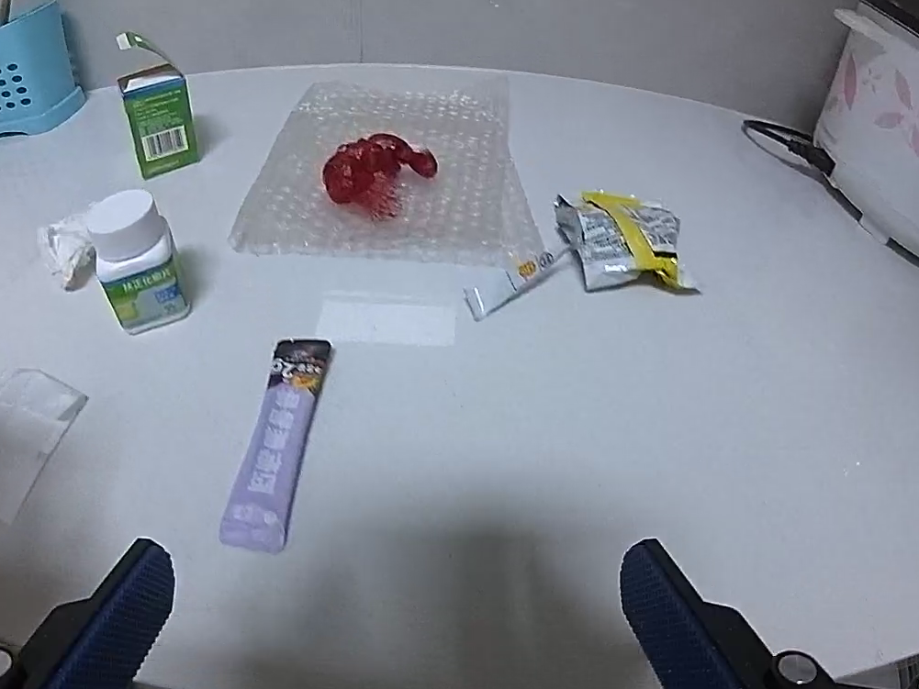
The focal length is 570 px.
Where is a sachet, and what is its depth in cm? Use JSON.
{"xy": [279, 442], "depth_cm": 24.0}
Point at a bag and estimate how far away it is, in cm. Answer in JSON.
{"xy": [17, 442], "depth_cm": 24.2}
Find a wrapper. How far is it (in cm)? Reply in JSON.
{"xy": [623, 240], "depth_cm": 29.4}
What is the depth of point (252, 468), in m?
0.233
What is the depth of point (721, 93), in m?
0.474
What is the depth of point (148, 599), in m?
0.095
